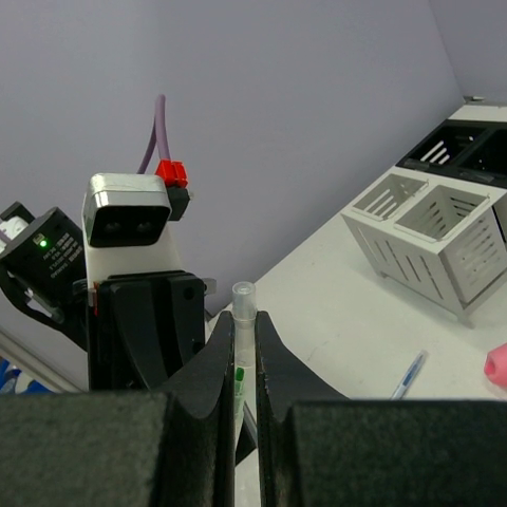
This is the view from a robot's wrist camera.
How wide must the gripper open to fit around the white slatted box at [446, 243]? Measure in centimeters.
20.8
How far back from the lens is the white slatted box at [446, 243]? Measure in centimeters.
43.1
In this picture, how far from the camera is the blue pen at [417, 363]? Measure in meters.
0.499
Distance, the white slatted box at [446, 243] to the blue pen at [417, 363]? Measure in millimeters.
158
